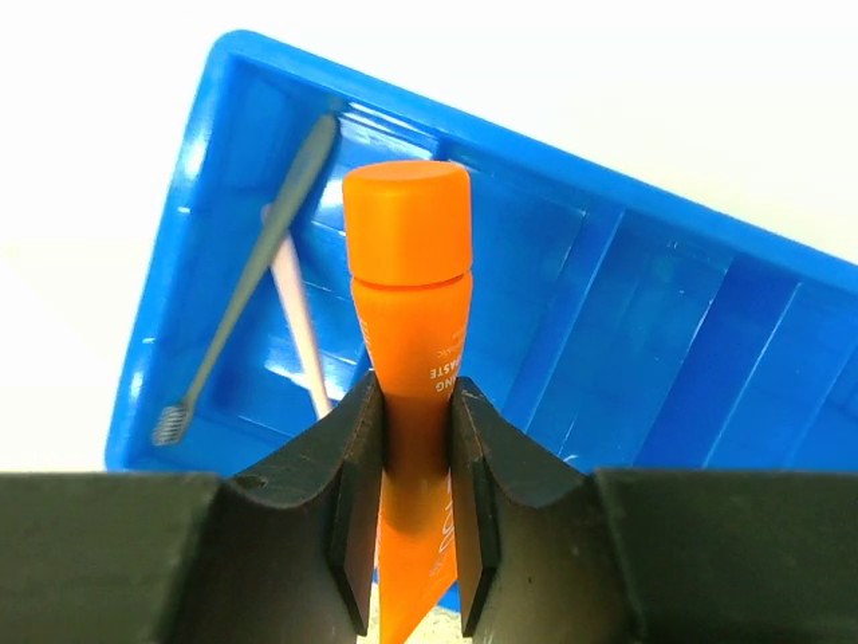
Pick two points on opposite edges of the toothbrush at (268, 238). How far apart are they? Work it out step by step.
True size ≈ 17.9 cm
Opposite edges: (162, 444), (332, 117)
Size in the image = √((332 - 162)² + (444 - 117)²) = 369 px
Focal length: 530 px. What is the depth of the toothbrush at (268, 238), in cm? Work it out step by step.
Distance from the camera = focal length × true size / size in the image = 530 × 17.9 / 369 = 25.7 cm
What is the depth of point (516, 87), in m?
0.269
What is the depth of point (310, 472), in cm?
7.9
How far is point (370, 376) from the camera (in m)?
0.140
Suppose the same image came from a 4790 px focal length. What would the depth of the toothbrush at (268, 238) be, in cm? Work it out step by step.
Distance from the camera = focal length × true size / size in the image = 4790 × 17.9 / 369 = 232.4 cm
